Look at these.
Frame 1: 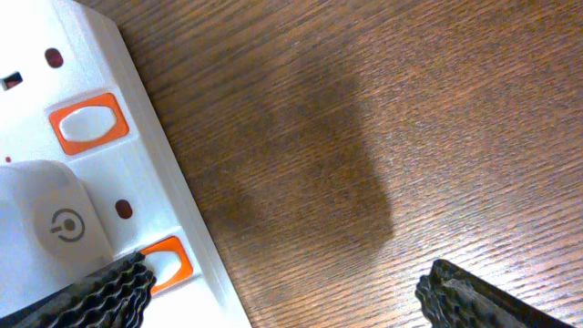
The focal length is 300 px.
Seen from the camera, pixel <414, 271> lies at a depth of 117 millimetres.
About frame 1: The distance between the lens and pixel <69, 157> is 98 millimetres.
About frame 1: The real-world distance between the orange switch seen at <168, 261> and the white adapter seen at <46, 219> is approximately 40 millimetres.
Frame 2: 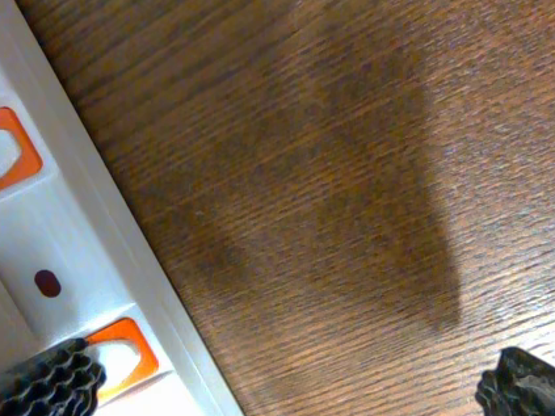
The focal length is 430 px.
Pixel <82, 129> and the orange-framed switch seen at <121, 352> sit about 57 millimetres from each other.
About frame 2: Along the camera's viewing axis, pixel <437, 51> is 95 millimetres out.
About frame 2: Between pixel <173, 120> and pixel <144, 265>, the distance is 38 millimetres.
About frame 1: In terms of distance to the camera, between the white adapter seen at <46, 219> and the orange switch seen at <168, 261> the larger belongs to the orange switch.
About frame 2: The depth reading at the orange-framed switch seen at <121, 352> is 102 millimetres.
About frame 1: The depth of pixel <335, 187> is 117 millimetres.
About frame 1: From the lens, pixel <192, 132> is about 120 millimetres away.
